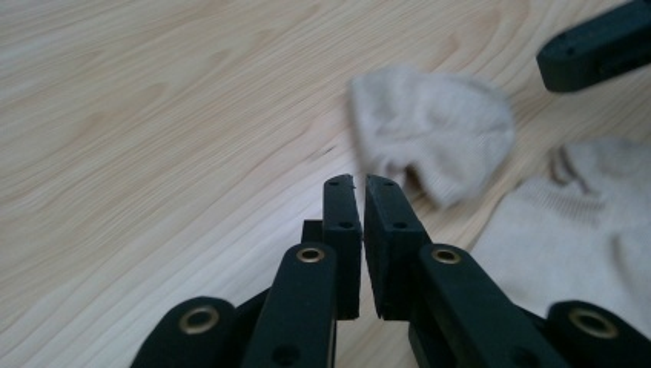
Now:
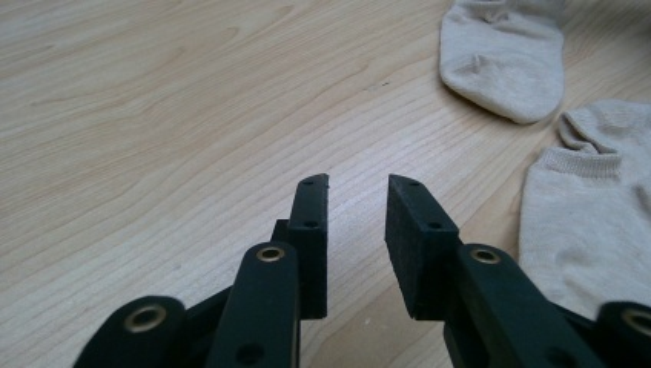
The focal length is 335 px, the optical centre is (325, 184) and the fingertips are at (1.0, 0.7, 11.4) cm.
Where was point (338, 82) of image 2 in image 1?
[275, 150]
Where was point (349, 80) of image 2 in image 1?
[287, 148]
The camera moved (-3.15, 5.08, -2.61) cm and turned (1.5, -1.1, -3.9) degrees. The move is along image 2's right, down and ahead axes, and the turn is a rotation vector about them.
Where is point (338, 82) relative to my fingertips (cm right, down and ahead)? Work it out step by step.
Match in image 1: (275, 150)
Lens distortion: small
Corrected for the turn = (275, 150) rotated by (-1.5, 1.1, 3.9) degrees = (284, 156)
Shift in y = 156 - 82 = 74 px
Pixels from centre = 156 - 184 = -28 px
Depth = (focal length * move down - pixels from centre * move ahead) / shift = (335 * 5.08 - (-28) * (-2.61)) / 74 = (1701.8 - 73.08) / 74 = 1628.72 / 74 = 22.0 cm
Right of the camera = (x - centre x) * depth / focal length = (338 - 325) * 22.0 / 335 = 0.9 cm
Down from the camera = (y - centre y) * depth / focal length = (82 - 184) * 22.0 / 335 = -6.7 cm
Offset = (right, down, depth) - fingertips = (0.9, -6.7, 22.0) - (1.0, 0.7, 11.4) = (-0.1, -7.4, 10.6) cm
Between the fingers? no
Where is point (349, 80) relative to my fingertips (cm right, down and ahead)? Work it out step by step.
Match in image 1: (287, 148)
Lens distortion: small
Corrected for the turn = (287, 148) rotated by (-1.5, 1.1, 3.9) degrees = (296, 155)
Shift in y = 155 - 80 = 75 px
Pixels from centre = 155 - 184 = -29 px
Depth = (focal length * move down - pixels from centre * move ahead) / shift = (335 * 5.08 - (-29) * (-2.61)) / 75 = (1701.8 - 75.69) / 75 = 1626.11 / 75 = 21.7 cm
Right of the camera = (x - centre x) * depth / focal length = (349 - 325) * 21.7 / 335 = 1.6 cm
Down from the camera = (y - centre y) * depth / focal length = (80 - 184) * 21.7 / 335 = -6.7 cm
Offset = (right, down, depth) - fingertips = (1.6, -6.7, 21.7) - (1.0, 0.7, 11.4) = (0.6, -7.4, 10.3) cm
Between the fingers? no
